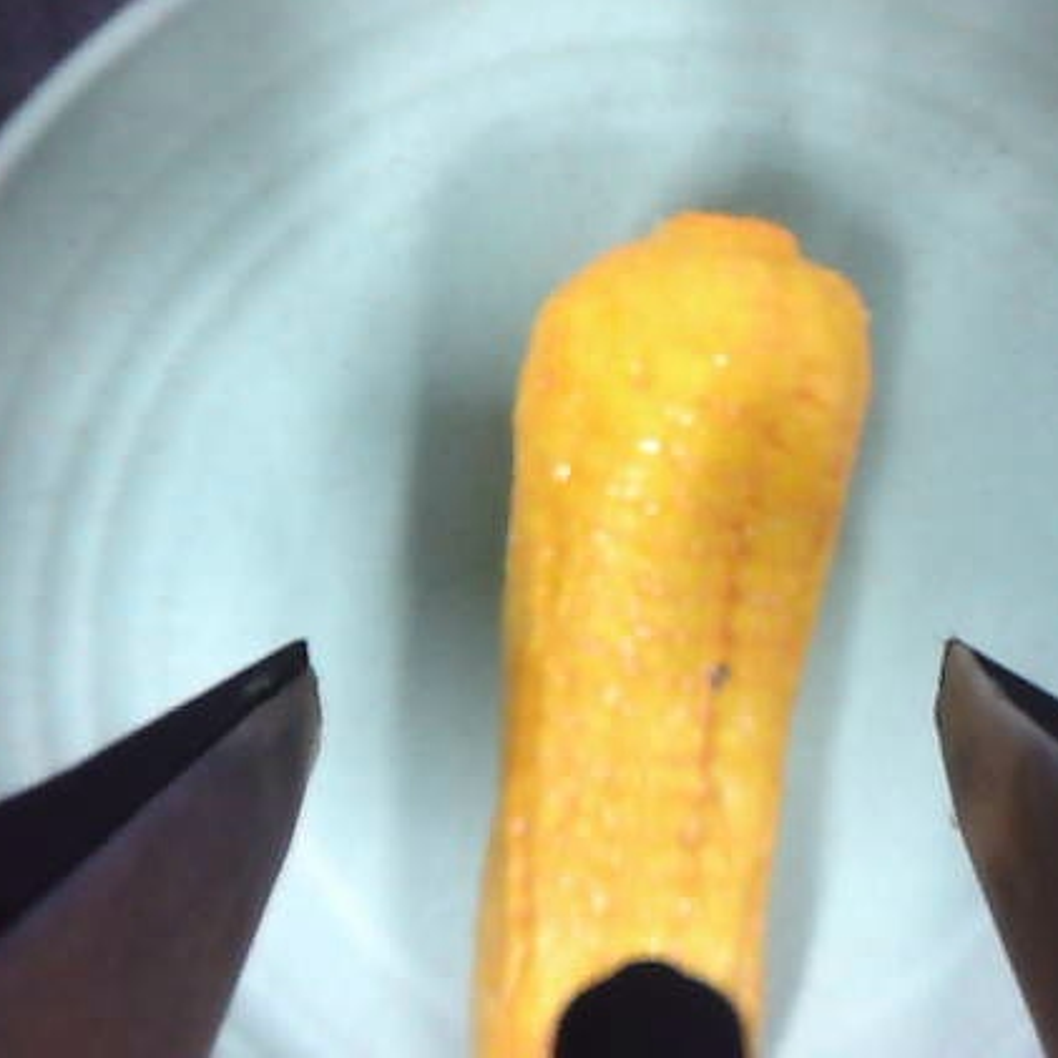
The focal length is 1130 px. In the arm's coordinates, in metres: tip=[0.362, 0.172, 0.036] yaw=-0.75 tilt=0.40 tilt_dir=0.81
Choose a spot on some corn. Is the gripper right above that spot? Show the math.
Corn: pixel (674, 609)
Where the gripper would land: (629, 670)
Offset right in the picture ≈ 0.004 m
Offset up in the picture ≈ 0.009 m
Picture right, in the arm's axes = (cos(yaw), sin(yaw)) = (cos(-0.75), sin(-0.75)) = (0.732, -0.682)
Picture up, in the arm's axes = (-sin(yaw), cos(yaw)) = (0.682, 0.732)
Move = offset right × picture right + offset up × picture up = 0.004 × (0.732, -0.682) + 0.009 × (0.682, 0.732) = (0.009, 0.004) m
Goal = tip + move = (0.362, 0.172) + (0.009, 0.004) = (0.371, 0.176) m
Distance to move = √(0.009² + 0.004²) = 0.010 m
Lined up (within 0.02 m)? 0.010 < 0.02, so yes
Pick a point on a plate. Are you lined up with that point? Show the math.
Plate: pixel (111, 355)
Where the gripper would land: (629, 670)
Offset right in the picture ≈ -0.066 m
Offset up in the picture ≈ 0.037 m
Picture right, in the arm's axes = (cos(yaw), sin(yaw)) = (cos(-0.75), sin(-0.75)) = (0.732, -0.682)
Picture up, in the arm's axes = (-sin(yaw), cos(yaw)) = (0.682, 0.732)
Move = offset right × picture right + offset up × picture up = -0.066 × (0.732, -0.682) + 0.037 × (0.682, 0.732) = (-0.023, 0.072) m
Goal = tip + move = (0.362, 0.172) + (-0.023, 0.072) = (0.339, 0.244) m
Distance to move = √((-0.023)² + 0.072²) = 0.076 m
Lined up (within 0.02 m)? 0.076 ≥ 0.02, so no
